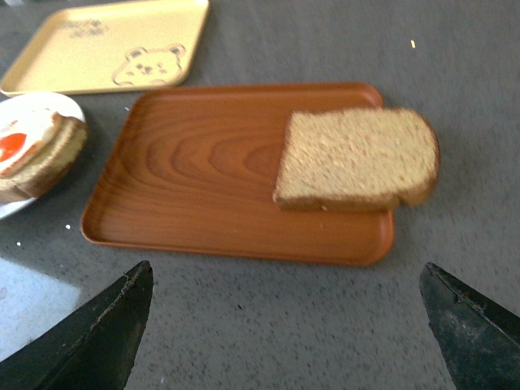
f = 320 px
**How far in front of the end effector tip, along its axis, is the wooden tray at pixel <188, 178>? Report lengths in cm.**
24.2 cm

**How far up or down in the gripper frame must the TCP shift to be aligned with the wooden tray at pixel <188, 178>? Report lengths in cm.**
down 8.8 cm

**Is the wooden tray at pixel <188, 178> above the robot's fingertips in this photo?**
yes

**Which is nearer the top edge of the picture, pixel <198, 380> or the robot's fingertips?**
the robot's fingertips

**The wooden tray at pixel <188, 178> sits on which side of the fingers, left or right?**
left

